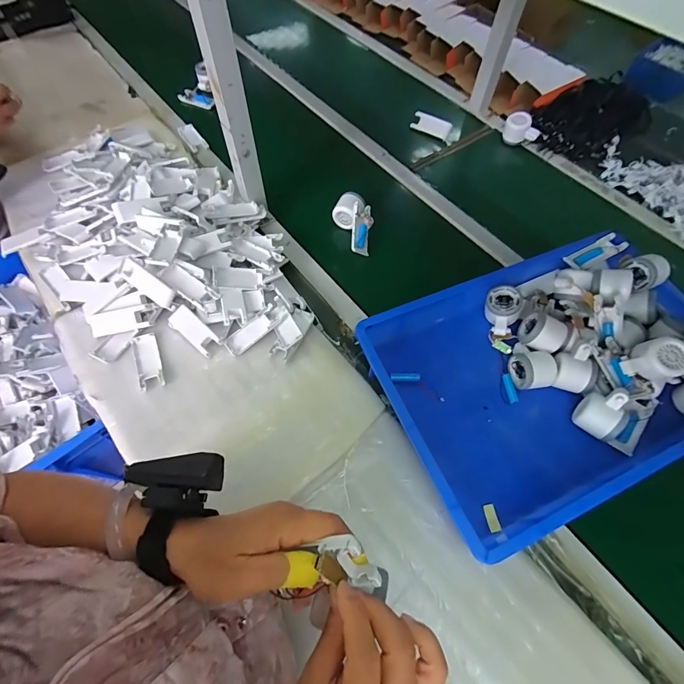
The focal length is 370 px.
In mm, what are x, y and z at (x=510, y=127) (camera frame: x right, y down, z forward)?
(423, -537, 934)

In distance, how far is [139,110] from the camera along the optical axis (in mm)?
940

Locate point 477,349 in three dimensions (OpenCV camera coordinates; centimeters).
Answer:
(23.1, 1.3, 63.6)

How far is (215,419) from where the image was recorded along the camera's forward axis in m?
0.573

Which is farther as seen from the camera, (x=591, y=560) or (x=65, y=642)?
(x=591, y=560)

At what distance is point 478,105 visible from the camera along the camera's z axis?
1003mm

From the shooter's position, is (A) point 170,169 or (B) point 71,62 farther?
(B) point 71,62

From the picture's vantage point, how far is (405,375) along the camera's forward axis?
0.609 m

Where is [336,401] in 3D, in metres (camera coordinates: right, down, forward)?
(-0.009, 0.094, 0.587)

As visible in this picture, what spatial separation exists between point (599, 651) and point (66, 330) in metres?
0.900

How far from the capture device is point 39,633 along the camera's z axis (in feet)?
0.641

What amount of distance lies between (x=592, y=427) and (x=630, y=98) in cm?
98.8

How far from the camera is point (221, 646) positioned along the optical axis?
27.2cm

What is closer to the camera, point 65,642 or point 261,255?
point 65,642

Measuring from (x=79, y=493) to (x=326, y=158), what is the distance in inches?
37.21

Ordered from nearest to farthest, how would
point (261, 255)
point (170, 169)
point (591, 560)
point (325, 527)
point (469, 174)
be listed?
point (325, 527) < point (591, 560) < point (261, 255) < point (170, 169) < point (469, 174)

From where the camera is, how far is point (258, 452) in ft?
1.781

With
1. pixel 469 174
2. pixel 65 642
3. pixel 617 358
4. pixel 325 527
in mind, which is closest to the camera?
pixel 65 642

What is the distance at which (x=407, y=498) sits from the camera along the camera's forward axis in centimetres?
53.3

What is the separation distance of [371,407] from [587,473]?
333 millimetres

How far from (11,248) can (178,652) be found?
81.4 cm

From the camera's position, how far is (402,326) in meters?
0.623

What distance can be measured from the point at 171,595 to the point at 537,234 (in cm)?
99.6
